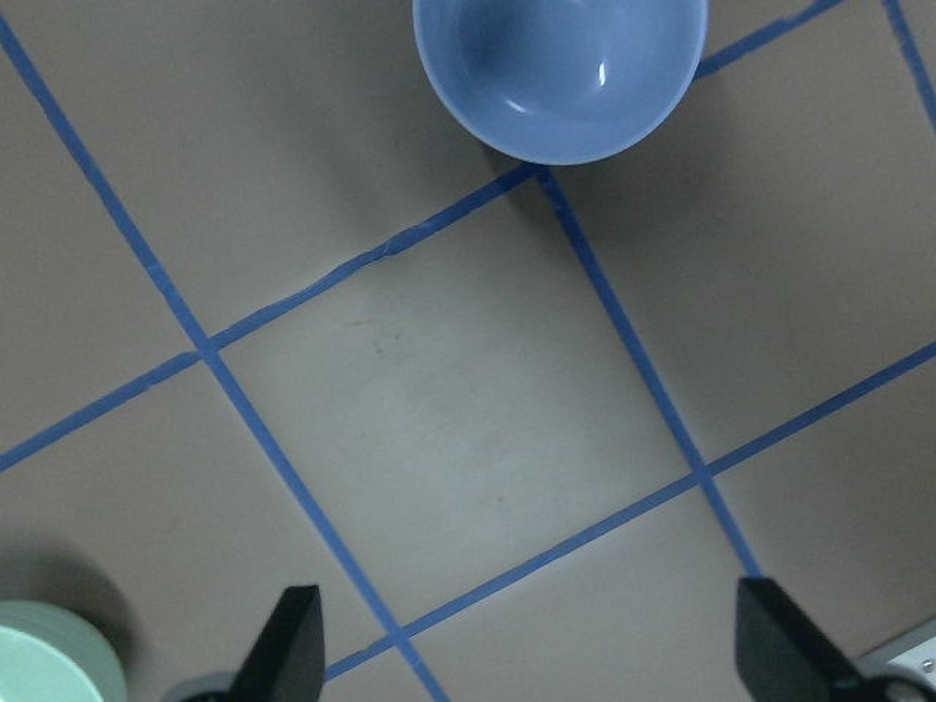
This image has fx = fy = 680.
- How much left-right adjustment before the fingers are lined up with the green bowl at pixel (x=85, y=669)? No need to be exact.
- Close to 0.24 m left.
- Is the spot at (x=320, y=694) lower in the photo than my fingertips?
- Yes.
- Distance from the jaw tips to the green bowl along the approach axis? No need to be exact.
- I'd say 0.22 m.
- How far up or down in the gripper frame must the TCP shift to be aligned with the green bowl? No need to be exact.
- It's 0.15 m down.
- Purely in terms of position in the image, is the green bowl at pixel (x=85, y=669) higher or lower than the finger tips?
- In the image, the green bowl at pixel (x=85, y=669) appears lower than the finger tips.
